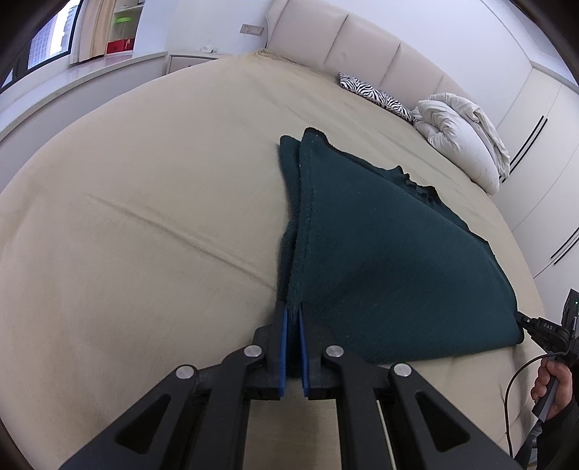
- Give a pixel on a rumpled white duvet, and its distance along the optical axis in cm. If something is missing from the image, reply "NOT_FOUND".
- [463, 141], 78.4cm
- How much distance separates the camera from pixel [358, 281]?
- 15.9cm.
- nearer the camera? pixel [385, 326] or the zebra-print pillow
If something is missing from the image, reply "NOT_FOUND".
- Pixel [385, 326].
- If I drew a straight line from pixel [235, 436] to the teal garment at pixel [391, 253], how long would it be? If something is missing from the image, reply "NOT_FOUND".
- 18.4cm.
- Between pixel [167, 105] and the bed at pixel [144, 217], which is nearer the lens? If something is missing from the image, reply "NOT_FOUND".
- The bed at pixel [144, 217].
